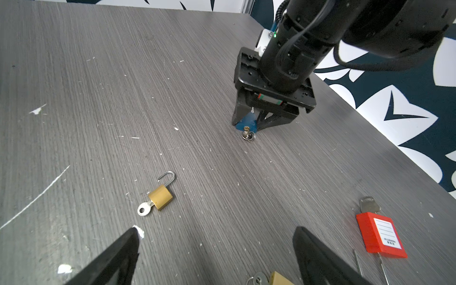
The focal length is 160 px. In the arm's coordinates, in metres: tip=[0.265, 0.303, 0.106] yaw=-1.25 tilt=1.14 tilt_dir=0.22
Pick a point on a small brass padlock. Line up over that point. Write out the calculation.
Small brass padlock: pixel (160, 197)
Where the gripper would land: (196, 254)
Gap right in the image: about -0.046 m
Gap up in the image: about 0.049 m
Image right, in the arm's axes = (cos(yaw), sin(yaw)) = (cos(-1.25), sin(-1.25)) = (0.315, -0.949)
Image up, in the arm's axes = (-sin(yaw), cos(yaw)) = (0.949, 0.315)
Move = gap right * image right + gap up * image up = -0.046 * (0.315, -0.949) + 0.049 * (0.949, 0.315) = (0.032, 0.059) m
New position = tip + move = (0.265, 0.303) + (0.032, 0.059) = (0.297, 0.362) m
Length of the move = sqrt(0.032^2 + 0.059^2) = 0.067 m
Lined up before the move (within 0.02 m)? 0.067 >= 0.02, so no
